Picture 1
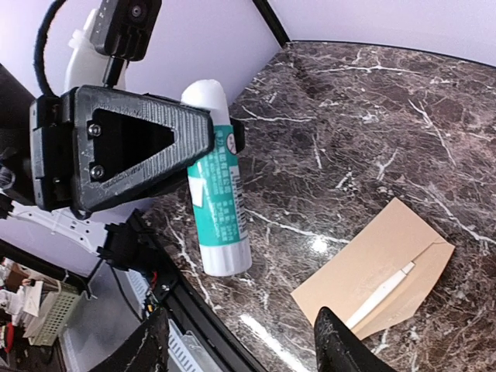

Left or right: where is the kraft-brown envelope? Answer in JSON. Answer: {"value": "right"}
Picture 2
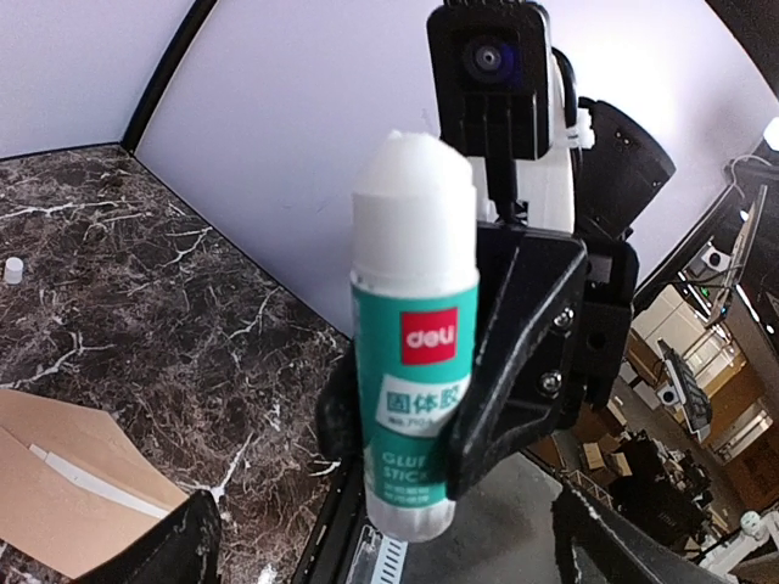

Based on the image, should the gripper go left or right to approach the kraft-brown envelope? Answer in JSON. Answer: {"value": "left"}
